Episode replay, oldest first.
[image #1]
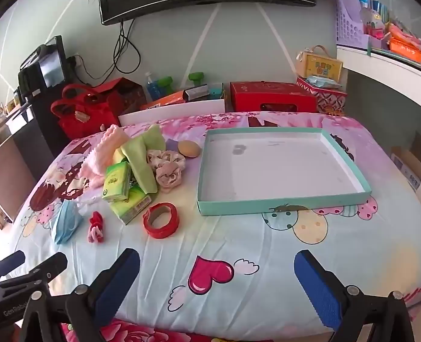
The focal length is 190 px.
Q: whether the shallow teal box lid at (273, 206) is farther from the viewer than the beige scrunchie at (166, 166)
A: No.
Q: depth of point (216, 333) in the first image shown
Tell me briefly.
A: Close to 141 mm.
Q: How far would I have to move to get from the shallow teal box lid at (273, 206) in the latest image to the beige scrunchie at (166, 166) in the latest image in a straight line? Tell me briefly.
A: Looks like 189 mm.
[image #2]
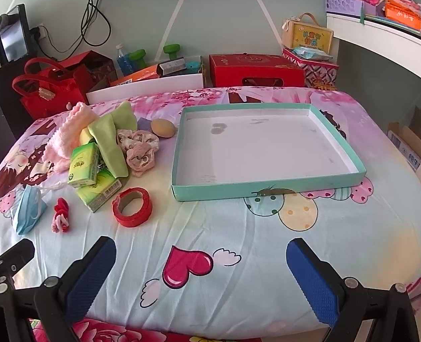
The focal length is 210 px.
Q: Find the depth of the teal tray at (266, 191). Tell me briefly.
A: It's 262 mm away.
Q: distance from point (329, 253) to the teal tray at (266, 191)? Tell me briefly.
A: approx 116 mm
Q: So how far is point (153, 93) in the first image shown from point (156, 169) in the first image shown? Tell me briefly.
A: I get 662 mm.
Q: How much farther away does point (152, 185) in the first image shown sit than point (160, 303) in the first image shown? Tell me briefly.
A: It's 135 mm deeper.
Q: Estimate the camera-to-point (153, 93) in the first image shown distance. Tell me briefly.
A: I'd estimate 833 mm.
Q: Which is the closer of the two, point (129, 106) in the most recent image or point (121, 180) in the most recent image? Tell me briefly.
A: Point (121, 180) in the most recent image sits closer.
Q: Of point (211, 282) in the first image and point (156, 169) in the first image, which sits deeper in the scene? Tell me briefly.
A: I'd go with point (156, 169) in the first image.
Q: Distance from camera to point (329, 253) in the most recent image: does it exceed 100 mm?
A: Yes.
